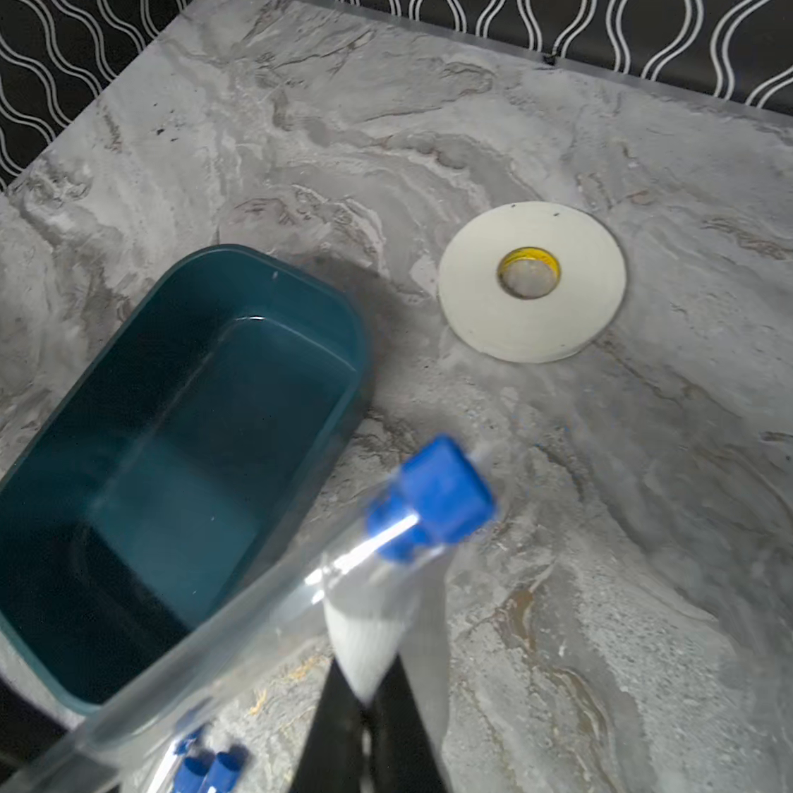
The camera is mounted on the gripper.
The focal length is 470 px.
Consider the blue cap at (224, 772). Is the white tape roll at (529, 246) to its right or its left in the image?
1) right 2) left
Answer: 1) right
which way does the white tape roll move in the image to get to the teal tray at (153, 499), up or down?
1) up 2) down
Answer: 2) down
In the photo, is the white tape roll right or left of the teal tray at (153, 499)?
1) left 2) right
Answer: 2) right
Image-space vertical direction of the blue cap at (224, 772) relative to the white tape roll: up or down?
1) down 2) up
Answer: 1) down
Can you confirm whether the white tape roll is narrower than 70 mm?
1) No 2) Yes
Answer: 1) No
